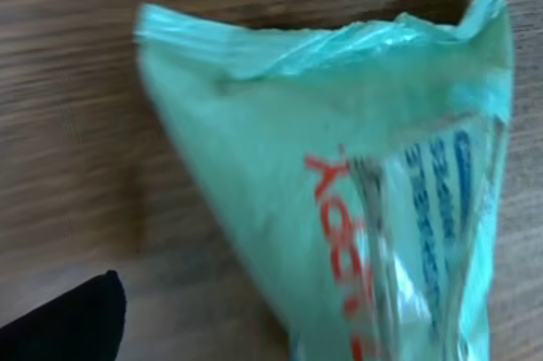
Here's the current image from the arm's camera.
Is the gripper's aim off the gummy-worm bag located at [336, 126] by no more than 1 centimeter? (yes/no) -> no
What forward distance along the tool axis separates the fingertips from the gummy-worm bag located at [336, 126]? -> 0.6 centimeters
